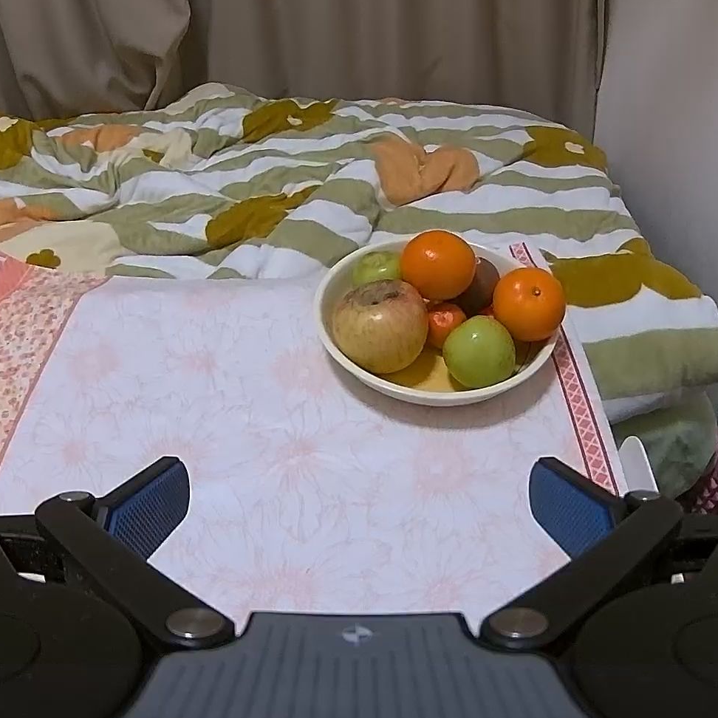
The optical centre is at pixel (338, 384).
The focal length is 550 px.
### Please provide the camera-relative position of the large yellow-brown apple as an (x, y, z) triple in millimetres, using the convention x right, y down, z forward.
[18, -4, 391]

